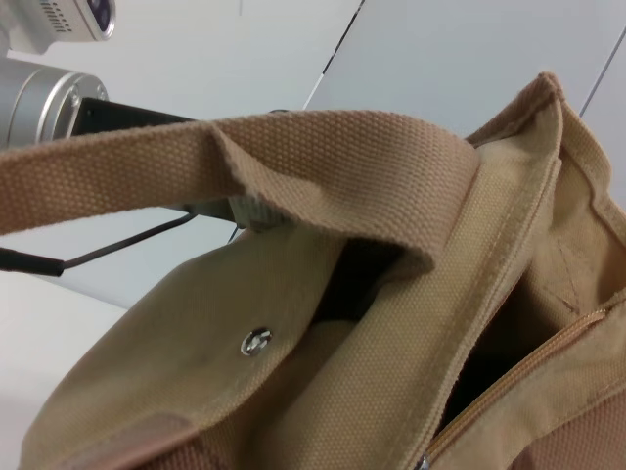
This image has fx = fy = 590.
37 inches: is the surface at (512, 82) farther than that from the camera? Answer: No
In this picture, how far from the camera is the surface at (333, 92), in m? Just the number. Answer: 0.835
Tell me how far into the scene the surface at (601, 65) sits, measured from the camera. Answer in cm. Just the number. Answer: 61.4
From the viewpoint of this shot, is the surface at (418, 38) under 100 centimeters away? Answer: Yes
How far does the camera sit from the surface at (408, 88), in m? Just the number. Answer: 0.754
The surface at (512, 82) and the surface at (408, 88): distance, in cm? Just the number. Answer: 13.5
